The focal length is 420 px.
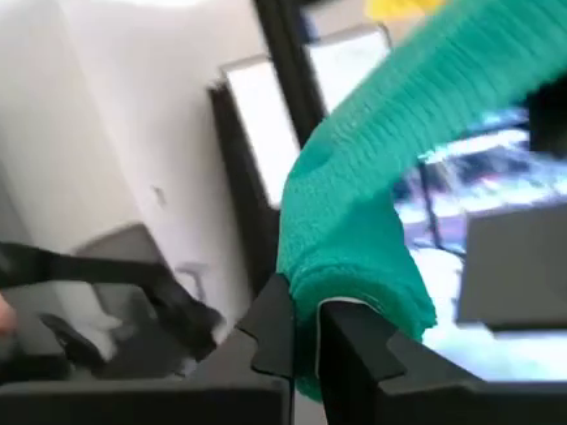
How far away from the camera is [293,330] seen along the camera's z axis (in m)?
0.076

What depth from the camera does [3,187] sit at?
9.517 ft

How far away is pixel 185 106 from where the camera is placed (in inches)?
116.05

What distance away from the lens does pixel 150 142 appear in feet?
8.799

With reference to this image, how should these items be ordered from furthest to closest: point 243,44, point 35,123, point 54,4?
point 243,44 > point 35,123 > point 54,4

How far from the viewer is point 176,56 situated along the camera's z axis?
9.685 feet

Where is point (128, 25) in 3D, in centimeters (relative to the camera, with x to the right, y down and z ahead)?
(-101.1, -121.7, 269.1)

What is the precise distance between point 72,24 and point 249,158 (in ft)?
4.243

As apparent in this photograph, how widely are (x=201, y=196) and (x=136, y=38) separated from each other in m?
1.120

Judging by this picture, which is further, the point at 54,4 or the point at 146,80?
the point at 146,80

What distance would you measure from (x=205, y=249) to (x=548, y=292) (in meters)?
2.310

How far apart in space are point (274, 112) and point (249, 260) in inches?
41.94

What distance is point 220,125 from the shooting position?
9.691 ft

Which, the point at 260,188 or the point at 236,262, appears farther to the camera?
the point at 236,262

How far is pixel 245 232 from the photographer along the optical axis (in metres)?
2.997

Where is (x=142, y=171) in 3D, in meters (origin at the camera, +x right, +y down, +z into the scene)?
(-0.888, -0.258, 2.608)

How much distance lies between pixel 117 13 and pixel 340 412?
3.077 metres

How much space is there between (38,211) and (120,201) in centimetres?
81.1

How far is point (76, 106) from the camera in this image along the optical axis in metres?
2.478

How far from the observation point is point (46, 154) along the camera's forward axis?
2692 millimetres

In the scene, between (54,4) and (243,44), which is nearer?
(54,4)

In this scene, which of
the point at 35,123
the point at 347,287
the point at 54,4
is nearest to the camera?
the point at 347,287

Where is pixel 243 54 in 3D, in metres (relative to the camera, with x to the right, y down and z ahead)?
(-0.306, -1.188, 3.153)
